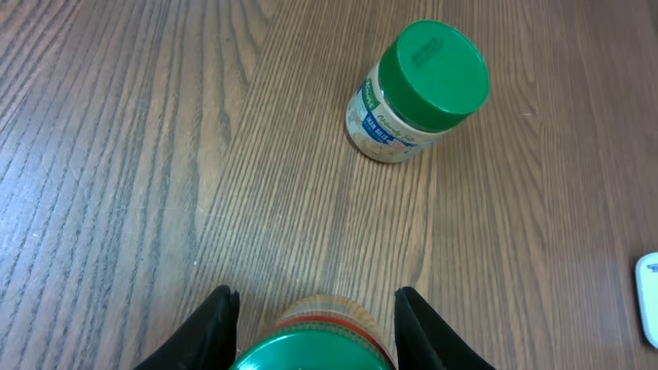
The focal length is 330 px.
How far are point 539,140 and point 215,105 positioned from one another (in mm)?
313

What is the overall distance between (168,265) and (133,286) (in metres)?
0.020

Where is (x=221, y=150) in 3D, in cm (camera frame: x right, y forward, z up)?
(-7.1, 22.7, 2.2)

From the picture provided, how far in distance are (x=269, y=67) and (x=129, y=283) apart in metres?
0.177

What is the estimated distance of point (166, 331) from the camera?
0.185 m

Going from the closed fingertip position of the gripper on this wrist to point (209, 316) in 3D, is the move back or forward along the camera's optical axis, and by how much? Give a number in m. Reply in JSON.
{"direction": "back", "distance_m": 0.022}

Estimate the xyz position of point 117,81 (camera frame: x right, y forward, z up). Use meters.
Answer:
(-0.138, 0.219, 0.067)

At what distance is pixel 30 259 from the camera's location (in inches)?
6.89

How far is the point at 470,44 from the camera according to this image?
21.3 centimetres

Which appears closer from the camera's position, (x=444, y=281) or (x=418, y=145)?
(x=418, y=145)

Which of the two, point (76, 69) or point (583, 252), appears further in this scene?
point (583, 252)

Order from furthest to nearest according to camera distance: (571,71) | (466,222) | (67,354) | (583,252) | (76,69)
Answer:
1. (571,71)
2. (583,252)
3. (466,222)
4. (76,69)
5. (67,354)

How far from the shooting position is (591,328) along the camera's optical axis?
283 mm

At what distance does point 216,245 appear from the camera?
20.7 centimetres

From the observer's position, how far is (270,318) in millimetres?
204

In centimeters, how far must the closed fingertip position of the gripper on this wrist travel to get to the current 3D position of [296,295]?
12.6

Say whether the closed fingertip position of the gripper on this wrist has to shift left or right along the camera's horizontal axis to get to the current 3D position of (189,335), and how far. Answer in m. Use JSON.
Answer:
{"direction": "left", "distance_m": 0.027}

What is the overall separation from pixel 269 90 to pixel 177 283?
0.148 metres

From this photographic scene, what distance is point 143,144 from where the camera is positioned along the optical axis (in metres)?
0.212

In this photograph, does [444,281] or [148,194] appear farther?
[444,281]

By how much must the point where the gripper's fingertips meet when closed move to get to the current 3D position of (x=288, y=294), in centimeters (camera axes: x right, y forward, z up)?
(-2.4, 11.7, -3.6)

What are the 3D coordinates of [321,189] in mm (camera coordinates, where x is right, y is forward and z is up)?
(-3, 242, -4)

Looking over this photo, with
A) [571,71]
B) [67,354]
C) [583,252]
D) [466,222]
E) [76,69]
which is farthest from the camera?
[571,71]

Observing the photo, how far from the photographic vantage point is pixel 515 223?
11.49 inches

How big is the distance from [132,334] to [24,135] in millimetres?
131

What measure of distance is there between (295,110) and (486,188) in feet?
0.590

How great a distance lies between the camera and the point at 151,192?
0.204 meters
